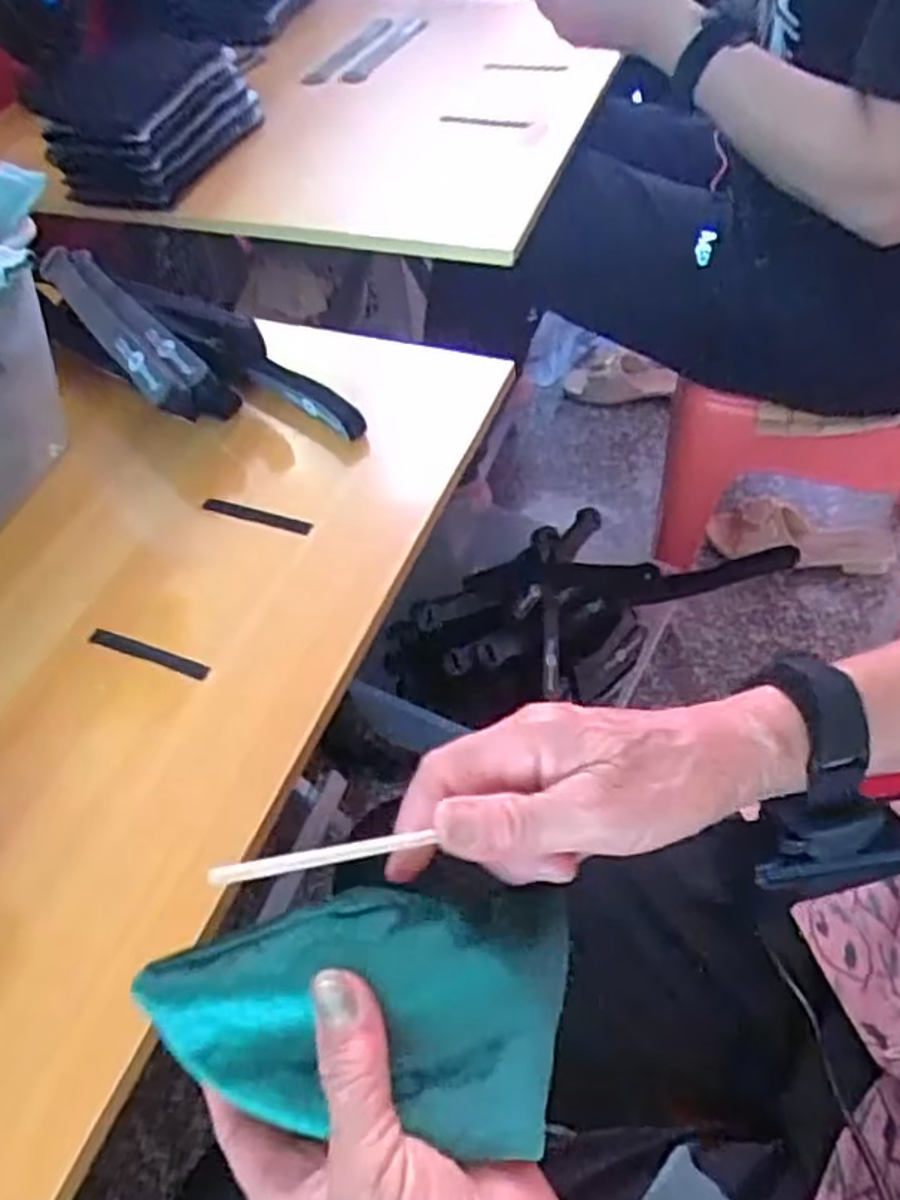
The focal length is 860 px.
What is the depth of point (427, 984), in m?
0.281
